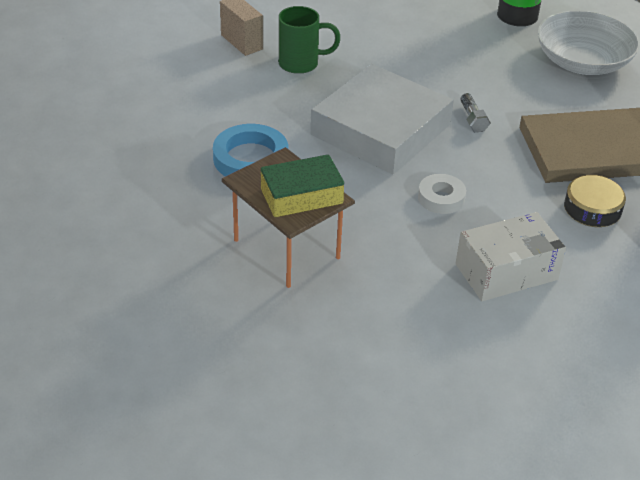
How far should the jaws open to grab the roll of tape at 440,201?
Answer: roughly 0.07 metres
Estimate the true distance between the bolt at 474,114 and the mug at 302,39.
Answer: roughly 0.31 metres
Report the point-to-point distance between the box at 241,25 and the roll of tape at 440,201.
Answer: roughly 0.51 metres
